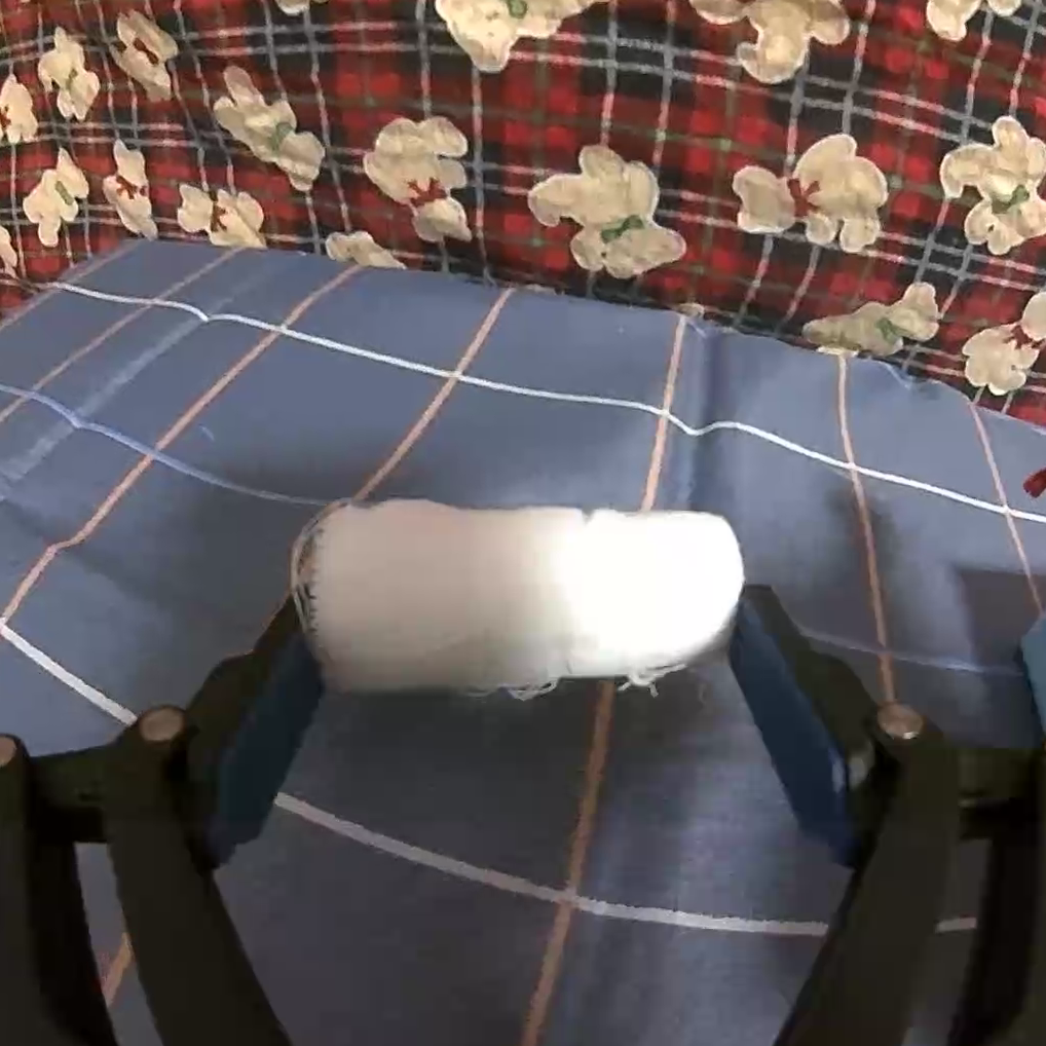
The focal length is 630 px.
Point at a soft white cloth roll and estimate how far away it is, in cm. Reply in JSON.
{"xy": [420, 593], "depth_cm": 10.2}
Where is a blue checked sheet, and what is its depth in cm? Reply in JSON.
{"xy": [72, 519], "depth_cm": 17.5}
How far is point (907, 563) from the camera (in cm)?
20.4
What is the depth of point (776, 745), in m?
0.09
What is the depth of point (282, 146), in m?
0.30
